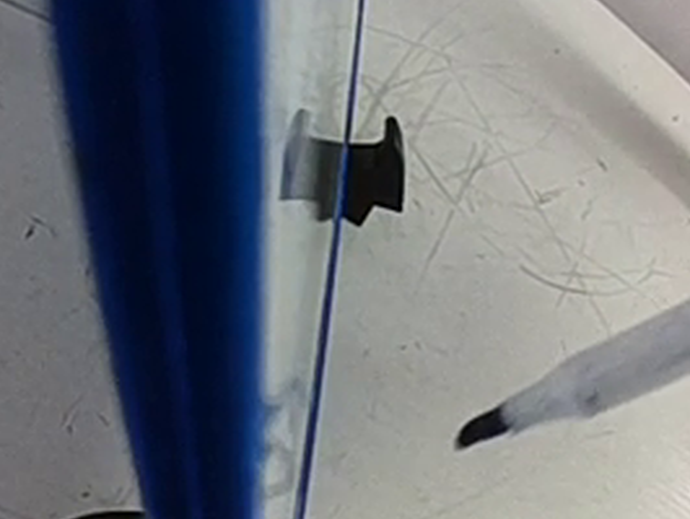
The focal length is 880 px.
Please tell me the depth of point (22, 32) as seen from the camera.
10.3 inches.
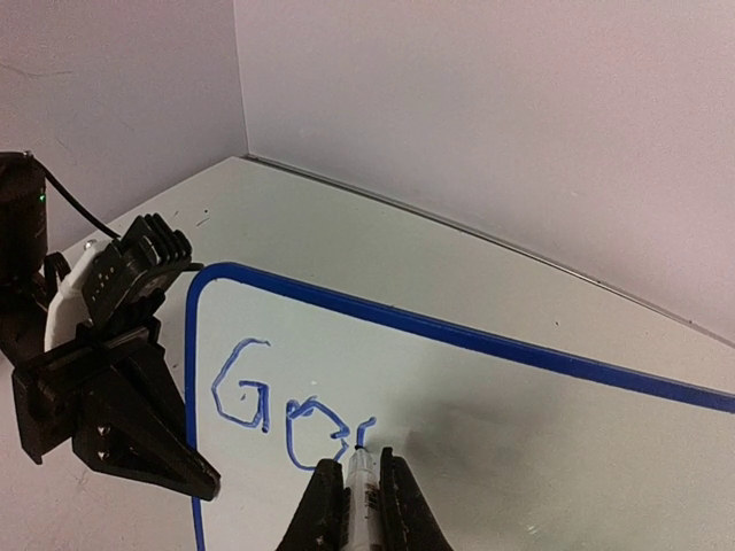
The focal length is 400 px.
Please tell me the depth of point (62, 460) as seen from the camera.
10.2 inches.
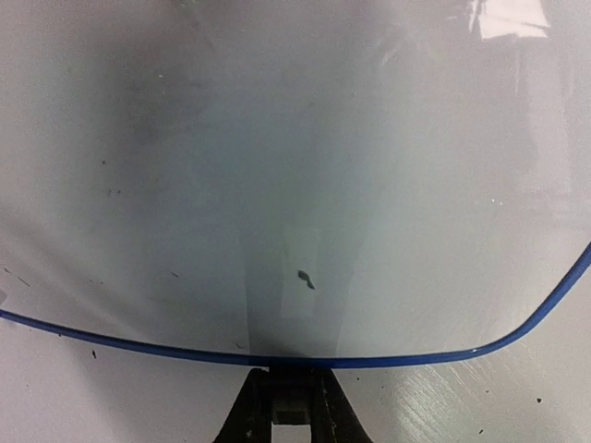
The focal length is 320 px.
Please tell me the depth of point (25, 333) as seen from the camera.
5.1 inches.
